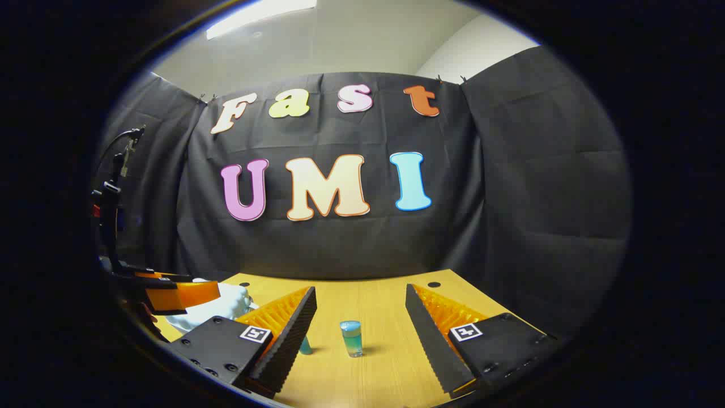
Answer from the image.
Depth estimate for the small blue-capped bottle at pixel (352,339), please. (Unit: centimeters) Approximately 28.2 centimeters.
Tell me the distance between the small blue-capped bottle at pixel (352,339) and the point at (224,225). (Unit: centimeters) Just about 89.8 centimeters.
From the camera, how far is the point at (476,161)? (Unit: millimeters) About 859 millimeters.
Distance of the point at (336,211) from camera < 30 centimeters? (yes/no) No
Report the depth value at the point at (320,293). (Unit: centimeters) The point at (320,293) sits about 67.4 centimeters away.
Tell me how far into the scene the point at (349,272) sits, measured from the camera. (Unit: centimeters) Estimated at 81.5 centimeters.
